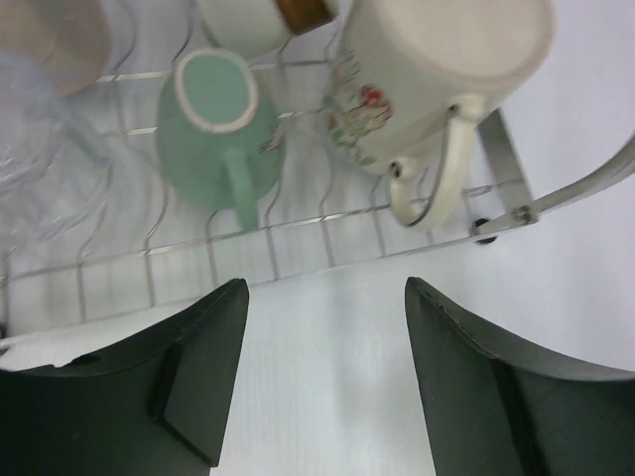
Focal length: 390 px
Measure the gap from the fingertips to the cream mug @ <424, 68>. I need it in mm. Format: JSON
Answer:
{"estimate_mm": 113}
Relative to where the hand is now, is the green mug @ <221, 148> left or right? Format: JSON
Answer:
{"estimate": "left"}
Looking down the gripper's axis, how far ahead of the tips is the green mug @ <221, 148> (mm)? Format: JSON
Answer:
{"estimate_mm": 89}
